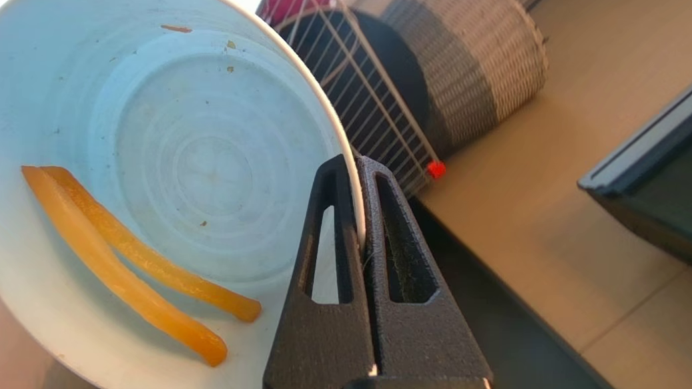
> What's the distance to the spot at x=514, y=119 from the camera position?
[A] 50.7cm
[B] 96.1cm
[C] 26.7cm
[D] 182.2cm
B
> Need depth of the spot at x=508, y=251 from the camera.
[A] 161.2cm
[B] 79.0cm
B
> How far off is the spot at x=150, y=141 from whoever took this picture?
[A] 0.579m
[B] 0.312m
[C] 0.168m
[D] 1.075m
C
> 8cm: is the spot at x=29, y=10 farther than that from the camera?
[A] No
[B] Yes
B
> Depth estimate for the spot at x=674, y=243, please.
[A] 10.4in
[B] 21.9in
B
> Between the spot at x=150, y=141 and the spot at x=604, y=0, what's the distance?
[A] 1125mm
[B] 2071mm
A
